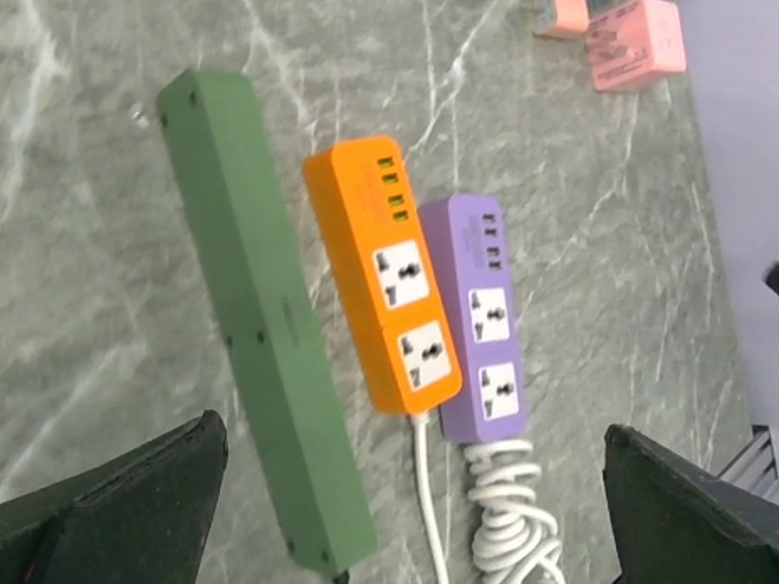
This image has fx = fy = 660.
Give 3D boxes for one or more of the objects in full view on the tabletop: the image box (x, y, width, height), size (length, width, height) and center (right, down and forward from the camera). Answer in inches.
1. green power strip: [158, 70, 218, 507]; [9.5, 1.2, 1.8]; [-2.4, 0.8, 13.1] in
2. orange power strip: [302, 136, 160, 279]; [6.1, 2.0, 1.2]; [-0.2, -0.3, 15.4] in

